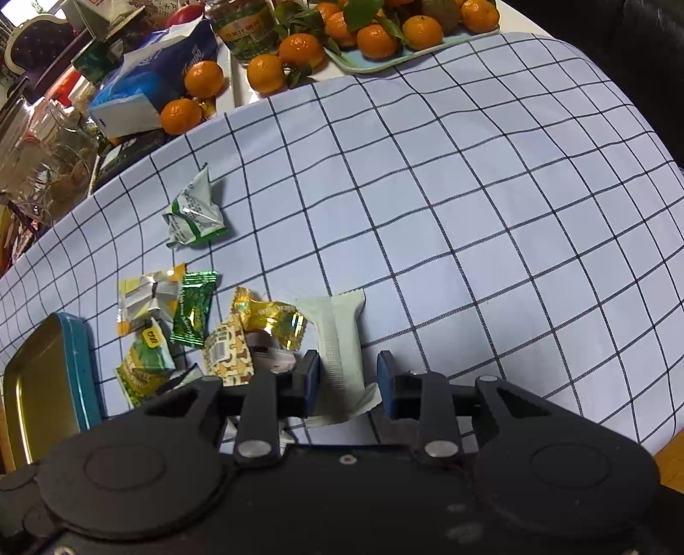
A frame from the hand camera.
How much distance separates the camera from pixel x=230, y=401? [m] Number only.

0.084

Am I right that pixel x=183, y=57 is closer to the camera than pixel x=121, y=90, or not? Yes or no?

No

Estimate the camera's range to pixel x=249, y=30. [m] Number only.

0.252

